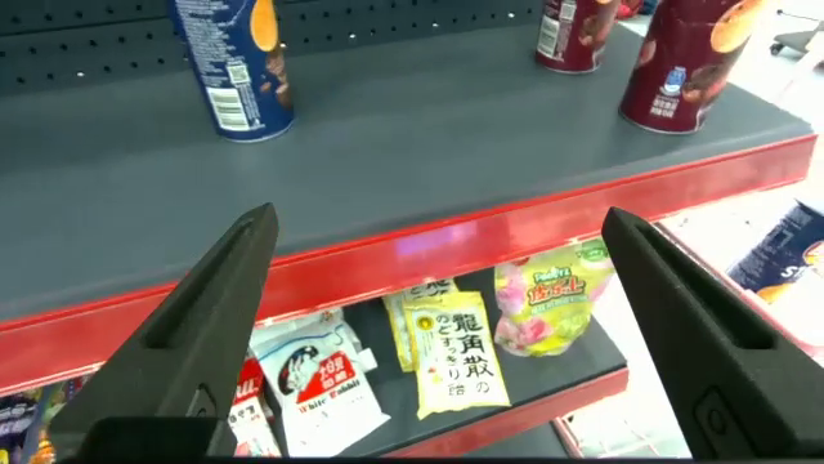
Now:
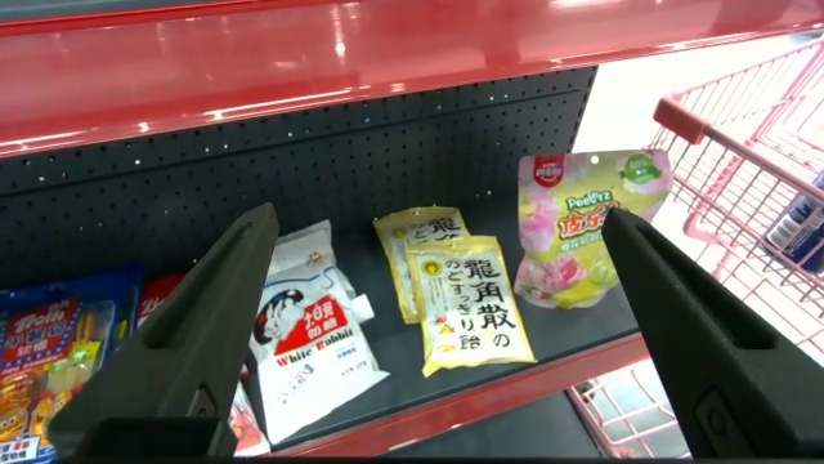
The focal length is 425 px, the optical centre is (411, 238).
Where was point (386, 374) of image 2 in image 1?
[388, 417]
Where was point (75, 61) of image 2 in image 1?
hidden
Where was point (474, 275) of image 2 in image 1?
[460, 328]
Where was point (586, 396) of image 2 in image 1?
[567, 423]
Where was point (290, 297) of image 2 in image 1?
[307, 352]
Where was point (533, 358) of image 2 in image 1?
[508, 403]
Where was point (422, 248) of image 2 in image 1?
[417, 303]
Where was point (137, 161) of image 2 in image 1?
hidden
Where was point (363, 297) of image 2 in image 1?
[368, 350]
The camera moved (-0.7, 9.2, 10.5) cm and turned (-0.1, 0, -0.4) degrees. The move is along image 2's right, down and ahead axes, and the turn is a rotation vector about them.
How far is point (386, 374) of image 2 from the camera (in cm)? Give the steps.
In image 1: (388, 417)
Lens distortion: small
Corrected for the turn = (388, 417) rotated by (0.1, 0, 0.4) degrees = (387, 416)
Disparity in y = 416 - 374 = 42 px
Pixels from centre = 416 - 238 = 178 px
Depth = (focal length · move down - pixels from centre · move ahead) / disparity = (425 · 9.2 - 178 · 10.5) / 42 = (3910 - 1869) / 42 = 2041 / 42 = 48.6 cm
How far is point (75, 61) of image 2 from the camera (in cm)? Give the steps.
In image 1: hidden, so can't triangulate
Depth by eye ≈ 13.6 cm
